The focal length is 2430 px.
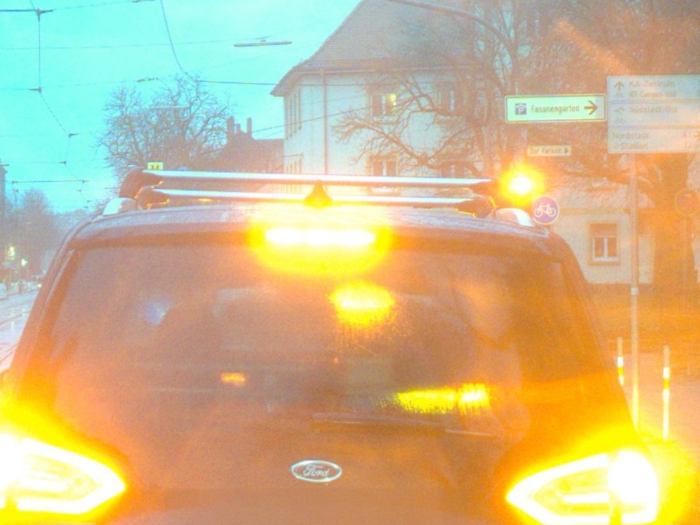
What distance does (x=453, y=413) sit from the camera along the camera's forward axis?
218 inches

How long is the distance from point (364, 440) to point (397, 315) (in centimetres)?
30

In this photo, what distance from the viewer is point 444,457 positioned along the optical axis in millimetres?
5536

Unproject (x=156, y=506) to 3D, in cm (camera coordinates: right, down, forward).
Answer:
(-44, 56, 557)

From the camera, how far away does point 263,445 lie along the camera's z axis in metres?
5.53

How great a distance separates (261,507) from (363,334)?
456mm

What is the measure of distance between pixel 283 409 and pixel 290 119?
662mm

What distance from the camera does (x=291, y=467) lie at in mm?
5545

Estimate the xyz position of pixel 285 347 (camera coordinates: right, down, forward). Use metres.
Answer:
(-0.15, 0.19, 5.58)

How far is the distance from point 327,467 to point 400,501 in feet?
0.60

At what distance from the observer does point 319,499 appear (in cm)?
549

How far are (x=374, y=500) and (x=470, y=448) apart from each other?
25cm

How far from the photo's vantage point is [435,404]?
18.1 feet

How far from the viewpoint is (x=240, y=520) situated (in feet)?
18.1

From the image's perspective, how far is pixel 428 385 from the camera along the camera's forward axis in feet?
18.3

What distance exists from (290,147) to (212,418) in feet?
2.10

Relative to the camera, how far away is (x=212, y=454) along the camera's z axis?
219 inches

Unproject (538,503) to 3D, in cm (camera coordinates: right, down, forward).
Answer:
(43, 55, 554)
